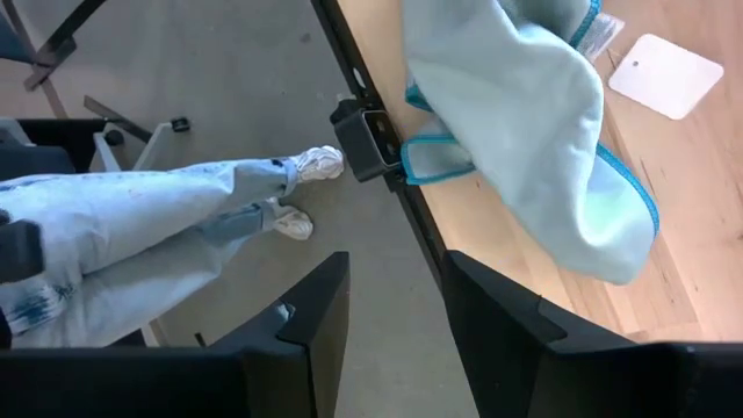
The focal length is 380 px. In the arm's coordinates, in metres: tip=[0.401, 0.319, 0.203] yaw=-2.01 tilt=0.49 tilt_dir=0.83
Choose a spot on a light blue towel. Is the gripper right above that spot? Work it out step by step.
Light blue towel: pixel (509, 87)
Spot straight below the gripper: (497, 188)
Error right in the image ≈ 0.002 m
Error up in the image ≈ 0.064 m
Image right, in the arm's axes = (cos(yaw), sin(yaw)) = (cos(-2.01), sin(-2.01)) = (-0.425, -0.905)
Image up, in the arm's axes = (-sin(yaw), cos(yaw)) = (0.905, -0.425)
Move = error right · image right + error up · image up = 0.002 · (-0.425, -0.905) + 0.064 · (0.905, -0.425) = (0.057, -0.029) m
Target = tip + move = (0.401, 0.319) + (0.057, -0.029) = (0.458, 0.290) m
Distance to move = √(0.057² + (-0.029)²) = 0.064 m
Lined up (within 0.02 m)? 0.064 ≥ 0.02, so no
